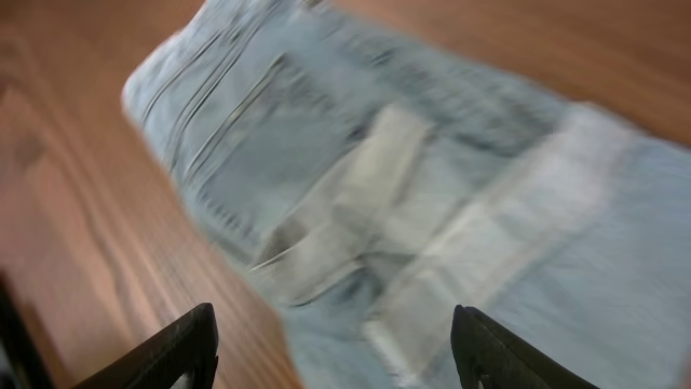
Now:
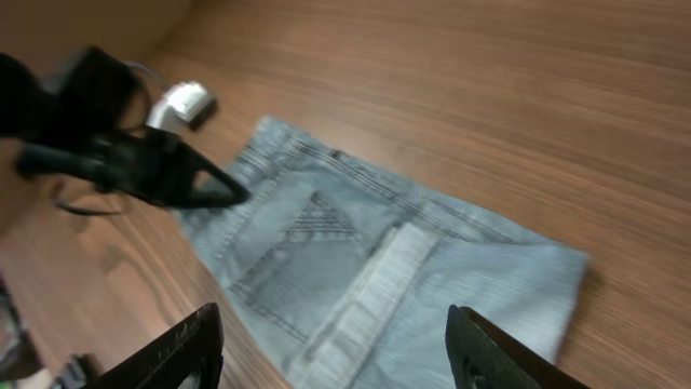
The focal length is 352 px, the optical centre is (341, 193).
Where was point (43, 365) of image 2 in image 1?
out of view
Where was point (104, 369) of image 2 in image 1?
[18, 291]
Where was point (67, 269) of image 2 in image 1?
out of view
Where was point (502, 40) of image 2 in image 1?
out of view
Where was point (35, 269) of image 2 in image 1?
out of view
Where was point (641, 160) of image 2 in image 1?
out of view
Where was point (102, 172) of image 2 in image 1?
moved
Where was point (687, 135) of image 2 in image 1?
out of view
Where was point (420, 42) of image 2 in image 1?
out of view
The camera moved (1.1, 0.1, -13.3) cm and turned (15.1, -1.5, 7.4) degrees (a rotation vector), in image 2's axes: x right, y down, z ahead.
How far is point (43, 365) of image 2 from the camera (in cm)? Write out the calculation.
Same point in image 1: out of view, so can't triangulate
Depth by eye ~ 49.2 cm
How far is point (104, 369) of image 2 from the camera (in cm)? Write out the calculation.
Same point in image 1: (18, 291)
Lens distortion: small
With the camera's turn undone = (18, 291) rotated by (-15.1, 1.5, -7.4) degrees = (16, 445)
Shift in x = 16 - 104 = -88 px
Pixels from centre = 16 - 341 = -325 px
Depth = (focal length * move right - pixels from centre * move ahead) / shift = (352 * 1.1 - (-325) * (-13.3)) / (-88) = (387.2 - 4322.5) / (-88) = -3935.3 / (-88) = 44.7 cm
